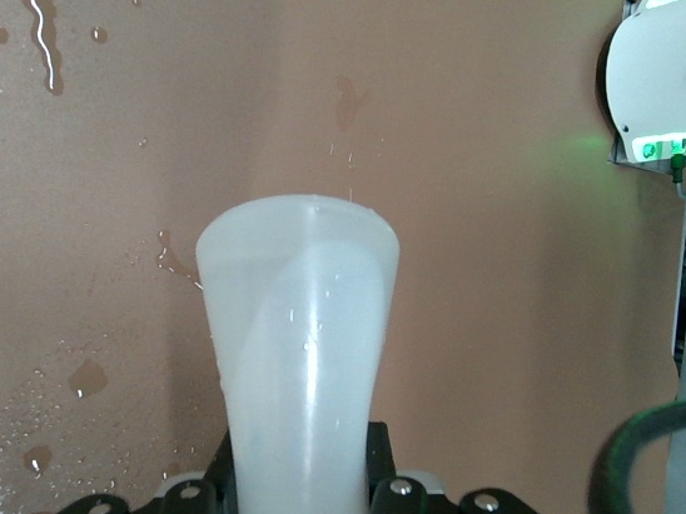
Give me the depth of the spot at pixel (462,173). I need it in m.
It's roughly 0.443 meters from the lens.
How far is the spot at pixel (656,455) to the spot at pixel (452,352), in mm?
The distance is about 459 millimeters.
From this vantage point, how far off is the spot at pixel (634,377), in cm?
Maybe 64.1 centimeters.
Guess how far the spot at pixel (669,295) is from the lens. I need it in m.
0.675 meters or so.
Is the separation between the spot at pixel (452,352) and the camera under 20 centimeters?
no
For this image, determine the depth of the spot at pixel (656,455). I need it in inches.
I'd estimate 26.8 inches.
